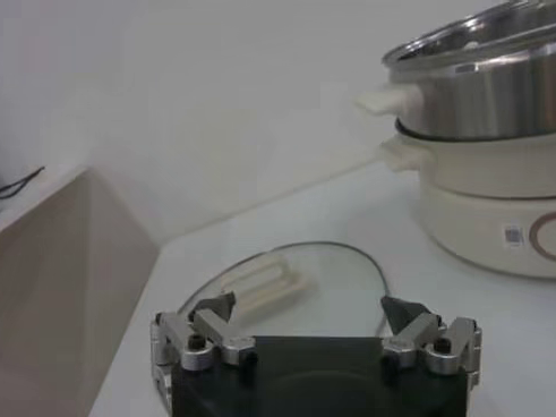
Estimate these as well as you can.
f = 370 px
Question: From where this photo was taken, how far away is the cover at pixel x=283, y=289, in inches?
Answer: 16.1

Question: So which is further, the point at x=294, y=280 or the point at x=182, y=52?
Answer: point at x=182, y=52

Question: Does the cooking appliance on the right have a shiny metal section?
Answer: Yes, the upper part.

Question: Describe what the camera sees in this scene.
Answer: A robot gripper with a black body and two metal jointed fingers reaches over a white surface. Beyond it lies a clear round lid with a cream handle, and to the right stands a cream and silver stacked cooking appliance. A plain white wall fills the background.

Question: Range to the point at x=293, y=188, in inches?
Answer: 29.1

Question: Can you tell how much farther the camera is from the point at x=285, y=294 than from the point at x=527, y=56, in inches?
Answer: 6.4

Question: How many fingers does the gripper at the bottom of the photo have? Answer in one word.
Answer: Two

